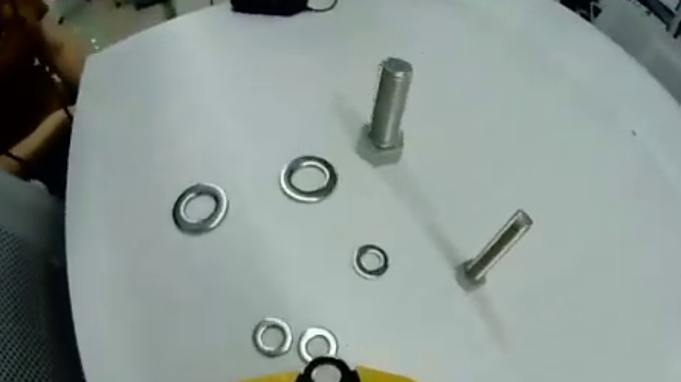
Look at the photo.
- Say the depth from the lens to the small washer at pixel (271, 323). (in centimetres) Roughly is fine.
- The camera is 16 centimetres from the small washer at pixel (271, 323).
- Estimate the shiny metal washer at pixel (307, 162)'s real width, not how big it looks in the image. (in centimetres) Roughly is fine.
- Looks like 3 centimetres.
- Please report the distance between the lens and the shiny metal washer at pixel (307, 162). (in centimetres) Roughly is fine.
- 21 centimetres.
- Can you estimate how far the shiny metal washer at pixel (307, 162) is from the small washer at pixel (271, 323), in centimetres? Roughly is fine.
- ~11 centimetres
